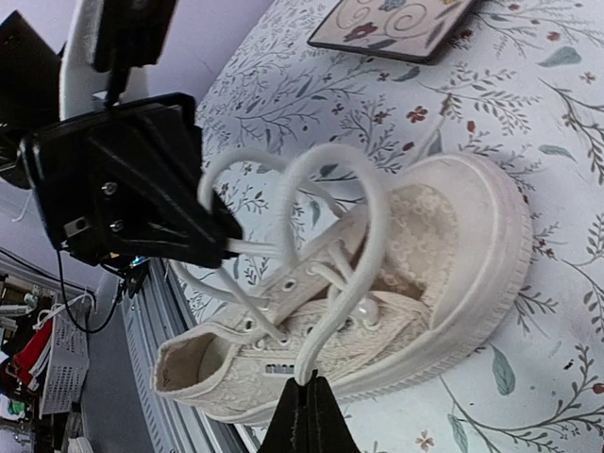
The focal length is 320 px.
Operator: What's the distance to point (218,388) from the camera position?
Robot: Close to 167mm.
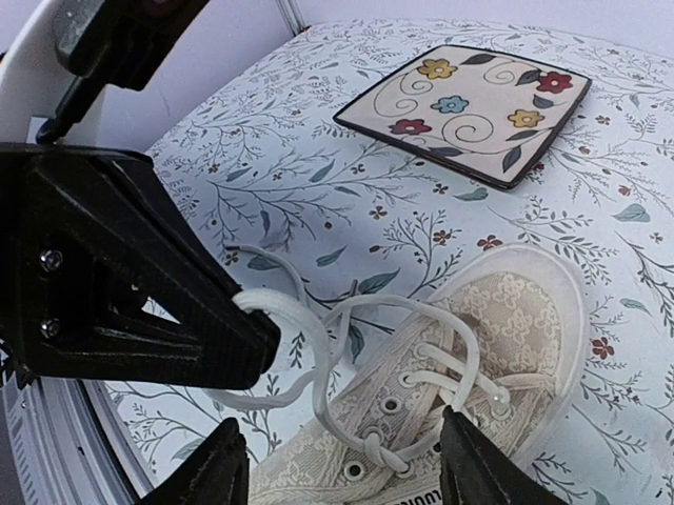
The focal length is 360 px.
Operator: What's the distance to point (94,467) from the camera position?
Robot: Close to 212mm.
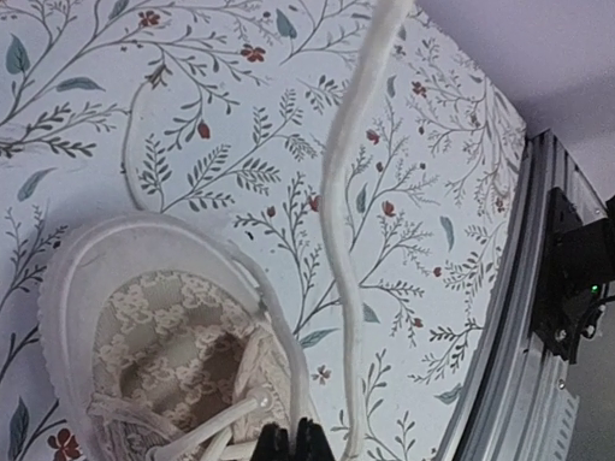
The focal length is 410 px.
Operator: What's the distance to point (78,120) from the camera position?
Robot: Close to 188mm.
